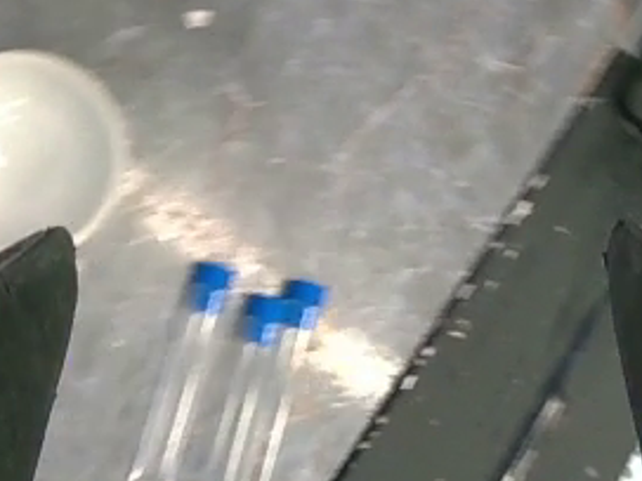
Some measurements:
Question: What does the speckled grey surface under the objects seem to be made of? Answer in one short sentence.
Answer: It seems to be made of metal with a worn, shiny finish.

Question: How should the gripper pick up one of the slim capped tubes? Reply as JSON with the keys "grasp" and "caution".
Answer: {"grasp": "Close the fingers gently across the sides of a single tube", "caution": "Avoid squeezing hard or knocking the tubes beside it"}

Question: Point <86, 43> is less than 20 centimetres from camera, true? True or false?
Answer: False

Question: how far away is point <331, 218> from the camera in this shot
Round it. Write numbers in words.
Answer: Thirty-six centimetres

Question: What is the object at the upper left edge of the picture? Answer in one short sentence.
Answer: It is a round, whitish dish or bowl, partly cut off by the edge of the picture.

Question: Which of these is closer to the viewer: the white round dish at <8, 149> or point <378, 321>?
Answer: The white round dish at <8, 149>

